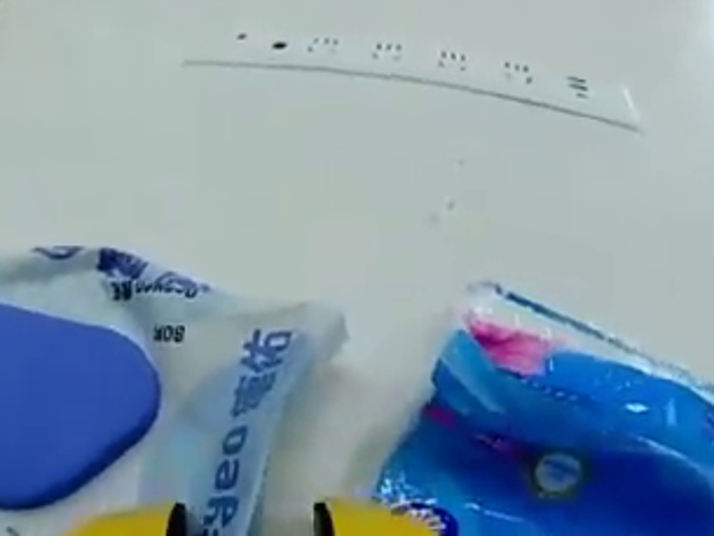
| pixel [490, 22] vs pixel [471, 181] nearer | pixel [471, 181] |
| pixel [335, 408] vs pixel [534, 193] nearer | pixel [335, 408] |
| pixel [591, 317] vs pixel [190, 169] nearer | pixel [591, 317] |
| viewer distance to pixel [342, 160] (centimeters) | 22.1 |
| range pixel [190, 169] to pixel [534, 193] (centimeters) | 15.7 |
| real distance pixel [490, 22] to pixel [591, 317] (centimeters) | 26.3 |
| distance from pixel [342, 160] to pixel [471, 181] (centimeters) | 5.9 |
